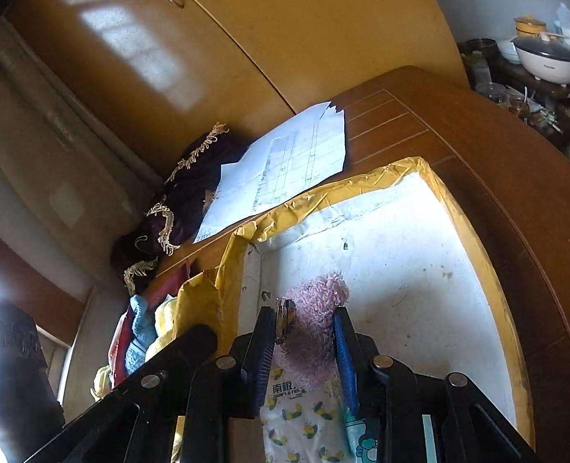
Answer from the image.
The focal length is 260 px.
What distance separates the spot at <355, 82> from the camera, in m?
0.470 m
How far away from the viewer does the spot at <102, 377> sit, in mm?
277 mm
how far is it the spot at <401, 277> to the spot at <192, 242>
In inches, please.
14.6 in
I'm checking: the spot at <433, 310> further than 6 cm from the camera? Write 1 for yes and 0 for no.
1
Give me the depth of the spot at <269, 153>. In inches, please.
17.8 in
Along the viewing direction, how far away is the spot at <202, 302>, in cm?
13.7 cm
